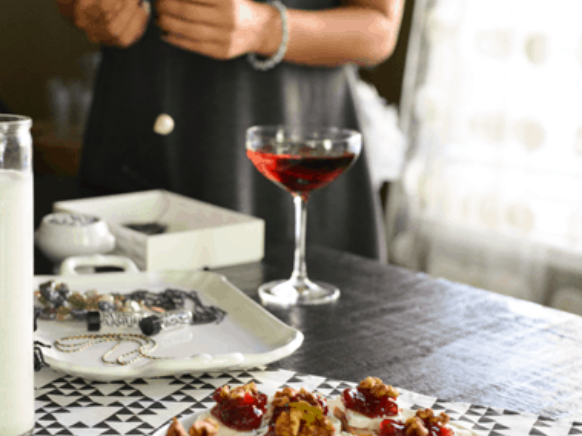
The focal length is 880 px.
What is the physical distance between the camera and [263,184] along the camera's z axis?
6.30 feet

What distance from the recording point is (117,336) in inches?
36.2

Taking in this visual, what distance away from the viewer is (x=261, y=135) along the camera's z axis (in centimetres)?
119

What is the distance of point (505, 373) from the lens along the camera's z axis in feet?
2.96

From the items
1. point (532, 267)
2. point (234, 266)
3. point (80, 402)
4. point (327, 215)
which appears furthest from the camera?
point (532, 267)

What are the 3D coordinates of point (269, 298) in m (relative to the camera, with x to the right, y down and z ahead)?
(-0.03, 0.10, 1.12)

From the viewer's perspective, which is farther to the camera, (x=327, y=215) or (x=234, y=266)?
(x=327, y=215)

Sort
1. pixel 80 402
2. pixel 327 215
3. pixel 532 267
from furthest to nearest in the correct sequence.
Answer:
pixel 532 267 > pixel 327 215 > pixel 80 402

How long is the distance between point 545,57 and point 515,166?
1.09 feet

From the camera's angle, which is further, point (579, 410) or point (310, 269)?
point (310, 269)

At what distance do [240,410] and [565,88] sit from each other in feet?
6.92

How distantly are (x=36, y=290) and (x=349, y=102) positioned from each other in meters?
1.13

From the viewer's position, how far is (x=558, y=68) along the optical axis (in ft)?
8.34

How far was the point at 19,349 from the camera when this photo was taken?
0.67m

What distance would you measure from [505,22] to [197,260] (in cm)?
173

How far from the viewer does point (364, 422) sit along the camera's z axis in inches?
26.5

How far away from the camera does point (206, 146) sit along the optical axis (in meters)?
1.86

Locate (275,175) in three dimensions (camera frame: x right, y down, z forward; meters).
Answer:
(-0.02, -0.06, 1.19)

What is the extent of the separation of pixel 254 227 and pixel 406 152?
1.77 m

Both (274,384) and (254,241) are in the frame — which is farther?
(254,241)

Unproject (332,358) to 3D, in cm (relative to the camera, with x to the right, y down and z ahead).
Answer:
(4, 15, 93)

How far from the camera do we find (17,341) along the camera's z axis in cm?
66

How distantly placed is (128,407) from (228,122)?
3.73 ft
